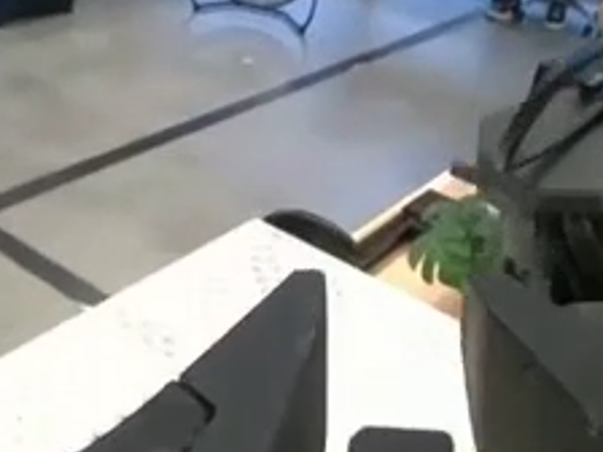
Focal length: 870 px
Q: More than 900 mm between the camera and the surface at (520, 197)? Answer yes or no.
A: No
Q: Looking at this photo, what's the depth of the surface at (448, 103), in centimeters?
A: 362.9 cm
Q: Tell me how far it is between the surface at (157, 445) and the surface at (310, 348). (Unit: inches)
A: 0.9 in
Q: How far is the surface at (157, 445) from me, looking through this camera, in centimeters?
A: 6.5 cm
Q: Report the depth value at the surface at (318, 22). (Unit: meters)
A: 4.270 m
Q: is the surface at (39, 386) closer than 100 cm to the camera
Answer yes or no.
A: Yes
